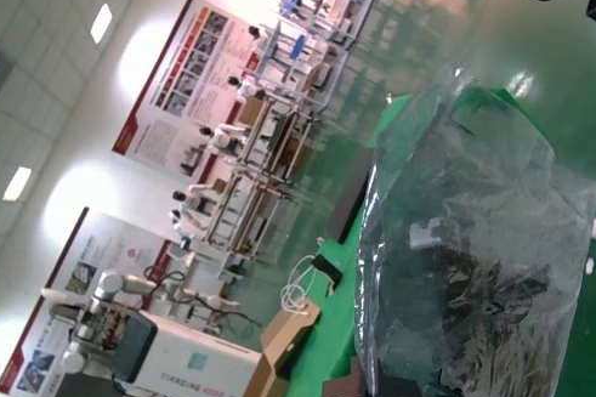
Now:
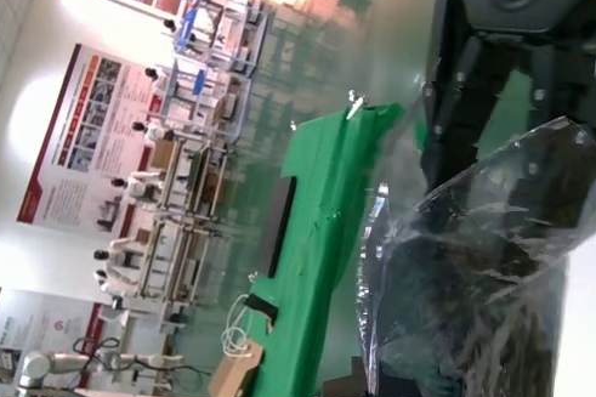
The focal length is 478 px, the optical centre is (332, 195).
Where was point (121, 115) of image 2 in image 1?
[220, 68]
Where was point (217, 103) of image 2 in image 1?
[311, 71]
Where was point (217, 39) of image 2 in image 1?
[322, 7]
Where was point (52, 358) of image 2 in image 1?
[125, 278]
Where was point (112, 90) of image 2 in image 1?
[215, 42]
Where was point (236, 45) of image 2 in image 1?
[339, 16]
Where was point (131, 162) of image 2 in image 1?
[221, 114]
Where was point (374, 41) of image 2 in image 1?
[483, 30]
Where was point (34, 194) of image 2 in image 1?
[130, 129]
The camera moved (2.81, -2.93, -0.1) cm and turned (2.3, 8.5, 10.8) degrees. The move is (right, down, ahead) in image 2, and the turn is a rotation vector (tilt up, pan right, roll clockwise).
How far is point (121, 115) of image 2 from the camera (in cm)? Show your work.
In image 1: (220, 68)
Lens distortion: small
Without the rotation = (220, 68) rotated by (-2.3, -8.5, -10.8) degrees = (122, 113)
Parallax in y = 113 - 115 = -2 px, too small to triangulate
Depth by eye ≈ 890.8 cm
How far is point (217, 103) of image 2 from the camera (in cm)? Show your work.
In image 1: (311, 71)
Lens distortion: small
Without the rotation = (311, 71) rotated by (-2.3, -8.5, -10.8) degrees = (218, 102)
Parallax in x = 218 - 217 = 1 px, too small to triangulate
Depth by eye ≈ 802.0 cm
